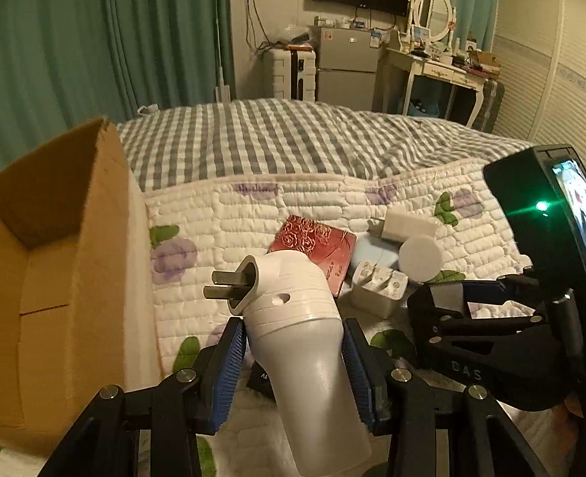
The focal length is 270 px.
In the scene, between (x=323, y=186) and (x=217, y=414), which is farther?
(x=323, y=186)

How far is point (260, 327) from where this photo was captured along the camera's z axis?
102 millimetres

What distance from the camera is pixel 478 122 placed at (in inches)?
68.12

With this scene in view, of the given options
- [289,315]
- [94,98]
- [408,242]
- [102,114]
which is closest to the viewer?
[289,315]

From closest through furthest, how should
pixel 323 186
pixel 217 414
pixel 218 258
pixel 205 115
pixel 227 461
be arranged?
pixel 217 414
pixel 227 461
pixel 218 258
pixel 323 186
pixel 205 115

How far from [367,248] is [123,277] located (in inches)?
7.87

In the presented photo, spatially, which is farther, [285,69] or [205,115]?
[285,69]

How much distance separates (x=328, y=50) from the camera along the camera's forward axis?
1335 millimetres

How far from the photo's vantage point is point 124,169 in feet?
0.544

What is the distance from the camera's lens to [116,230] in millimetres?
130

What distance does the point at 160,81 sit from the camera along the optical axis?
161.1cm

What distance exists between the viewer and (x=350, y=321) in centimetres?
10.9

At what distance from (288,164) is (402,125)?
25.0 cm

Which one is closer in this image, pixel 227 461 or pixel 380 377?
pixel 380 377

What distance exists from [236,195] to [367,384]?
21.3cm

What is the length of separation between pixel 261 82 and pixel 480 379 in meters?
2.116

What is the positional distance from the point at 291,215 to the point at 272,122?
0.557ft

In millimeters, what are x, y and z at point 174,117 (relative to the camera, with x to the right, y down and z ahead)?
(-184, -192, 358)

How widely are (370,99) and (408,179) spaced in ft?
5.451

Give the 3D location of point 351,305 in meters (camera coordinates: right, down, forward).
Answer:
(0.049, 0.056, 0.215)

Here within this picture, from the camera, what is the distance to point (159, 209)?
242mm

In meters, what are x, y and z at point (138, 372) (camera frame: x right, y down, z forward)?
(-0.081, 0.068, 0.109)

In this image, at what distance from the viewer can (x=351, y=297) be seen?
0.211 metres
